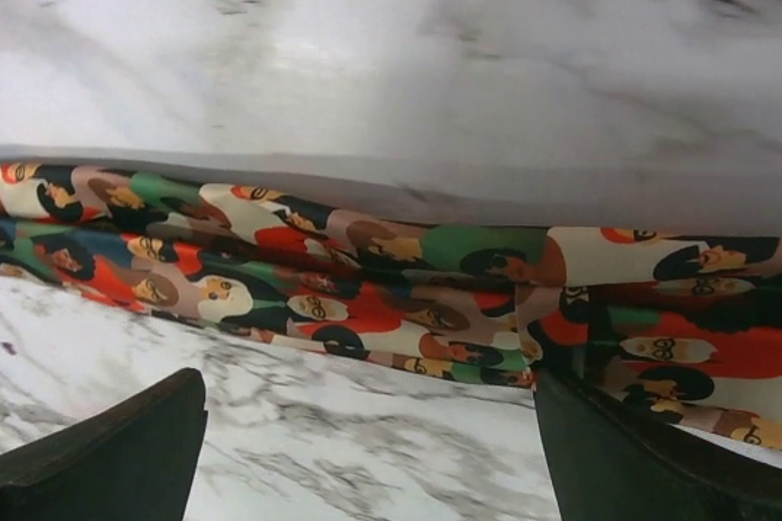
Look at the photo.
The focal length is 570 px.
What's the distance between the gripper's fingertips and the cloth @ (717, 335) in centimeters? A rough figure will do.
8
